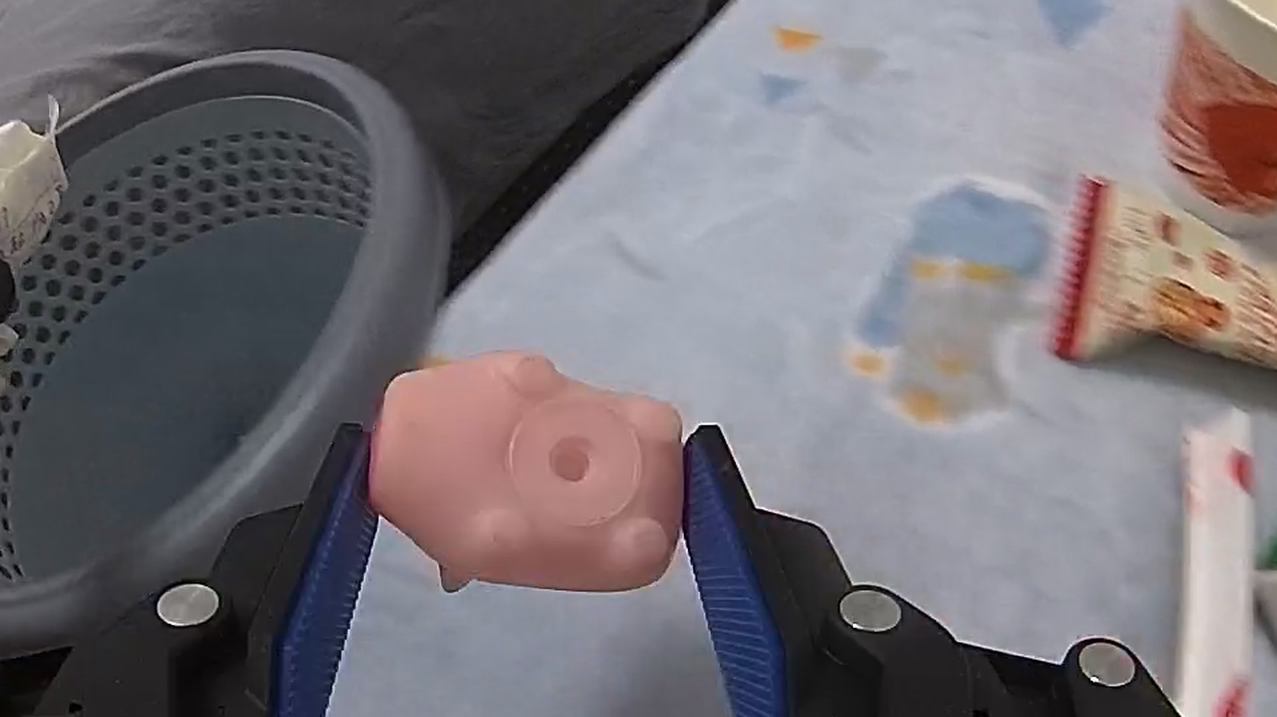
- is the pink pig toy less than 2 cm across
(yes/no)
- no
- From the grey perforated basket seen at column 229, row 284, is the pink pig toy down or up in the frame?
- down
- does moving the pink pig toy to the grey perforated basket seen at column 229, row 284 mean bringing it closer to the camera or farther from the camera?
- farther
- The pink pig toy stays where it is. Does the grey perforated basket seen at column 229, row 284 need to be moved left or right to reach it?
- right
